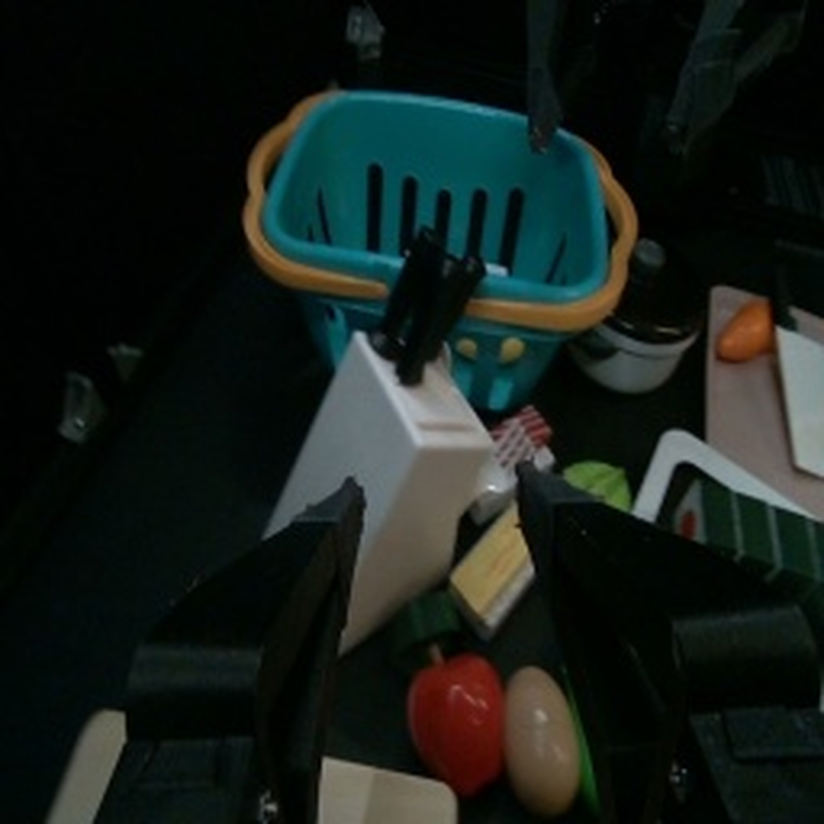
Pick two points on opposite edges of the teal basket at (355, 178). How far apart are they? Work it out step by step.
Physical span ~ 25.7 cm
Edges: (248, 189), (616, 295)
Apparent span = sqrt((616 - 248)**2 + (295 - 189)**2) = 383 px
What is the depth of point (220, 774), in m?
0.070
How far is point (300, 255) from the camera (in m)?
0.313
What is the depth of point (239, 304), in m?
0.463
